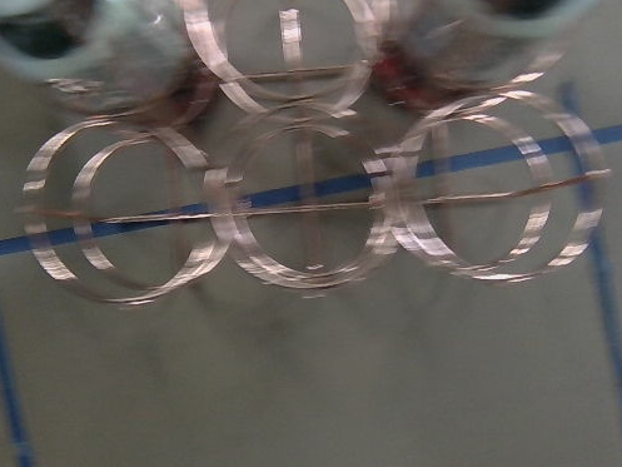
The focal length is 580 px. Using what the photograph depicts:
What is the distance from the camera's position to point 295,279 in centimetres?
37.1

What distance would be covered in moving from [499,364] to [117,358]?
24.6cm

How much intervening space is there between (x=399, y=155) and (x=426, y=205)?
0.036 m

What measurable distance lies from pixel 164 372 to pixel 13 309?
0.348 ft

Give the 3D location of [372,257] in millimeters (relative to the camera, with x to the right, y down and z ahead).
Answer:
(39, 15, 371)

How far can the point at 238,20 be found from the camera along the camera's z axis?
36.6 cm

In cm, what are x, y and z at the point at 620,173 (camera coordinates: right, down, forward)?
(19.3, -3.7, 37.4)

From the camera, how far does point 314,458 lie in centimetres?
37.5

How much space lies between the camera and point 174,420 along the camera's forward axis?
0.372m

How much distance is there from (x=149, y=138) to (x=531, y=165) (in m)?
0.241

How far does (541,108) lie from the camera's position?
0.372 meters

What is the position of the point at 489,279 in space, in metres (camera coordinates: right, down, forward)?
(0.113, 0.029, 0.372)

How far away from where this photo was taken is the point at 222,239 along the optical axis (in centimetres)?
36.9

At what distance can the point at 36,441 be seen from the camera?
37.1 centimetres

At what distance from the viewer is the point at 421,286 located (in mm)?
372

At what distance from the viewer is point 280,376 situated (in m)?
0.373

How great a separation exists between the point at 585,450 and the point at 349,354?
16.4 cm

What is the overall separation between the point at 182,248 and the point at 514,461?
25.5 cm
